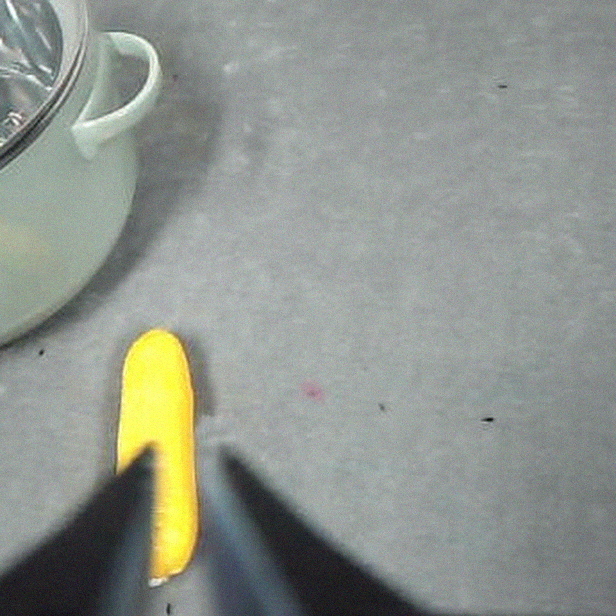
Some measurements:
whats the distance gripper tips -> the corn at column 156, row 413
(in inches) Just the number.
10.4
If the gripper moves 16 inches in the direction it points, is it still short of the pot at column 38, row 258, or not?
No
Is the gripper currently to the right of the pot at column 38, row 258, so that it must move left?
Yes
